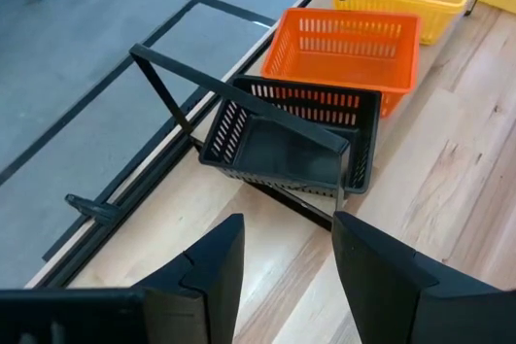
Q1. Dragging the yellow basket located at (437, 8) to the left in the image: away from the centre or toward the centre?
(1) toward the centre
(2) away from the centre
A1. 1

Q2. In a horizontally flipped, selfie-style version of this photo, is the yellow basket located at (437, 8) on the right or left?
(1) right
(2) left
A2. 2

